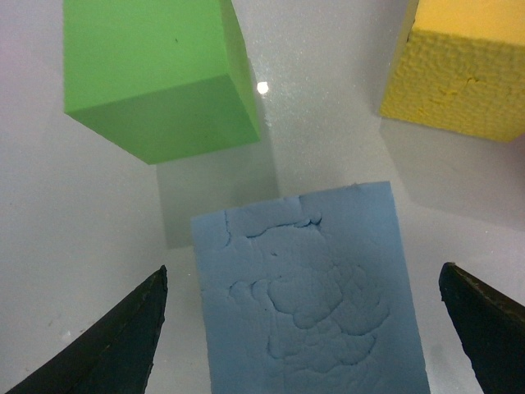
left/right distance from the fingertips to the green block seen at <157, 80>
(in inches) Should be 1.7 in left.
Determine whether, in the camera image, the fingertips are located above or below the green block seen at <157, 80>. The fingertips appear below the green block seen at <157, 80> in the camera image.
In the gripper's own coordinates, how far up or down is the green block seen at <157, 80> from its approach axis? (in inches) The gripper should go 2.0 in up.
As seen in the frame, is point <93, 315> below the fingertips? Yes.
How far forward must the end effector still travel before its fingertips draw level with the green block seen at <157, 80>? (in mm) 42 mm along the approach axis.
